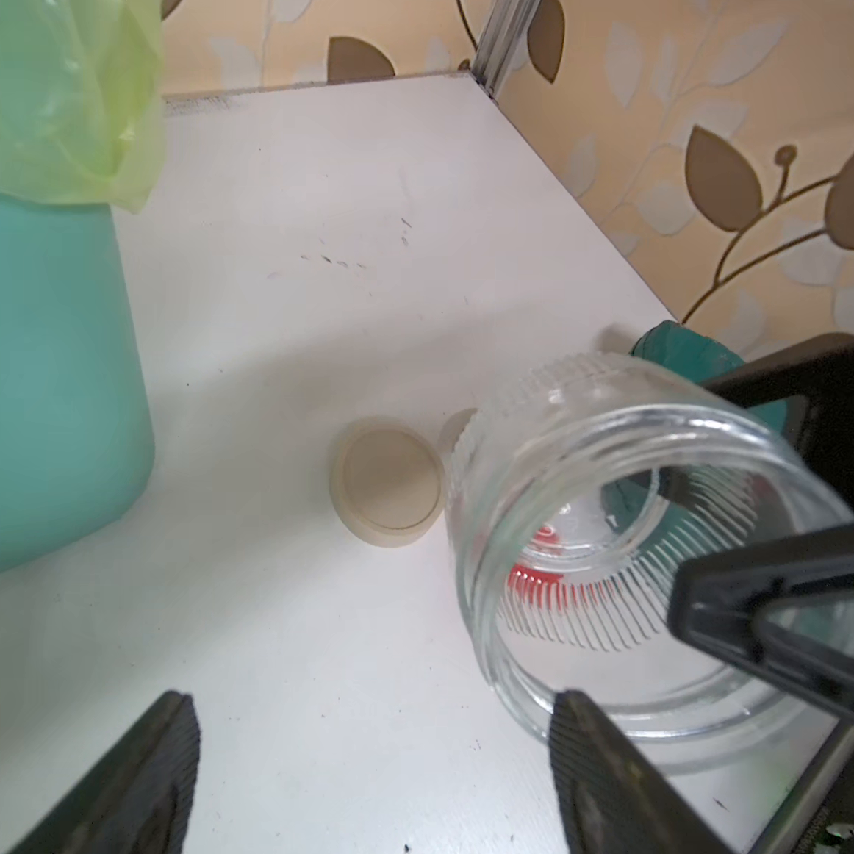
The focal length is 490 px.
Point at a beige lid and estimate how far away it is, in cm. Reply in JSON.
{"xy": [389, 480], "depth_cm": 34.0}
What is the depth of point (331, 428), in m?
0.355
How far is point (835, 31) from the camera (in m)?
0.403
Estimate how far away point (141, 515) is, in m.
0.297
